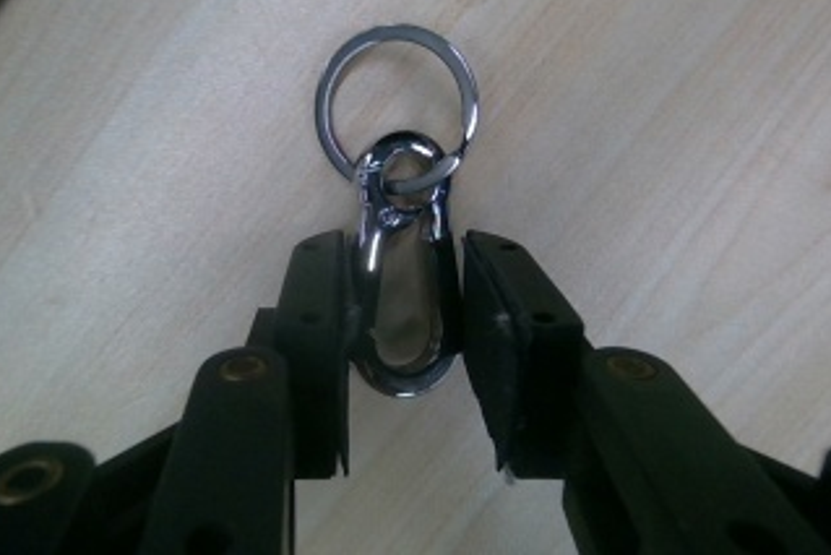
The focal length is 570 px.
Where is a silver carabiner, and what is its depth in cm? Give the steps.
Pixel: (402, 371)
Opposite edges: (355, 264), (454, 264)
Apparent span = 454 - 355 = 99 px
True span ~ 1.6 cm
Distance from the camera = focal length * true span / apparent span = 570 * 1.6 / 99 = 9.2 cm
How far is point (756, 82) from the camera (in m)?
0.11
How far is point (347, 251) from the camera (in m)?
0.09
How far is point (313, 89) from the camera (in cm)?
10.7
